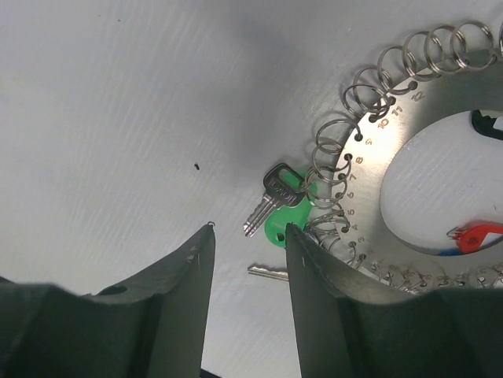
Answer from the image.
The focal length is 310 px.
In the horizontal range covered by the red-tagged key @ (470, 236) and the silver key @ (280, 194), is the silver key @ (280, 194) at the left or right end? Left
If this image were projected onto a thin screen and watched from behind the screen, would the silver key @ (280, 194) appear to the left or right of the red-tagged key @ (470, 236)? Right
